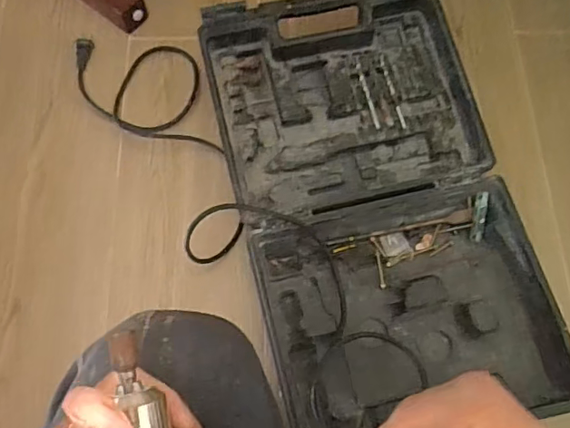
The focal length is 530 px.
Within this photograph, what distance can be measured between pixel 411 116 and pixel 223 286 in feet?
1.151

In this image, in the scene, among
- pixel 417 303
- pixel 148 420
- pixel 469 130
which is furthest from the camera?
pixel 469 130

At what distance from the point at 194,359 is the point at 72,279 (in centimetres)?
44.7

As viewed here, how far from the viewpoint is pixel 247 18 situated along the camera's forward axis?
0.740m

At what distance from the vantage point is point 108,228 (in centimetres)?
73.0

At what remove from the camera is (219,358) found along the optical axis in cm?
32.5

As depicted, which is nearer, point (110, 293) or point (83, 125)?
point (110, 293)

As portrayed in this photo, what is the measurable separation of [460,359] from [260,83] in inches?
18.09

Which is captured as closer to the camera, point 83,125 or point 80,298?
point 80,298

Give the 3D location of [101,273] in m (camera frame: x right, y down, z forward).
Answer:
(-0.244, 0.079, 0.708)

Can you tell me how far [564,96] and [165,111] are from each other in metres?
0.589

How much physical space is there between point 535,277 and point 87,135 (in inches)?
24.87

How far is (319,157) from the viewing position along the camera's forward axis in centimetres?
73.1

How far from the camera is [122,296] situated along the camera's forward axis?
69.6 centimetres

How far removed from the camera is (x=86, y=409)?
192 millimetres

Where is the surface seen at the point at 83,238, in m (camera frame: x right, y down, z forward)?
(-0.272, 0.033, 0.724)

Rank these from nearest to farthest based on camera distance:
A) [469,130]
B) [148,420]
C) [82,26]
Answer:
[148,420] < [469,130] < [82,26]

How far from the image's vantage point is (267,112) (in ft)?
2.500

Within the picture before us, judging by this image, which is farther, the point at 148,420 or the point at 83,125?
the point at 83,125

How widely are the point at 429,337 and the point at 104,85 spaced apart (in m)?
0.586

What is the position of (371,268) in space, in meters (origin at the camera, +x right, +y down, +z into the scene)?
(0.112, 0.071, 0.693)

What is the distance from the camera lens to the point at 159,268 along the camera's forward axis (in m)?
0.708

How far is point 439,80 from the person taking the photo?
766 mm
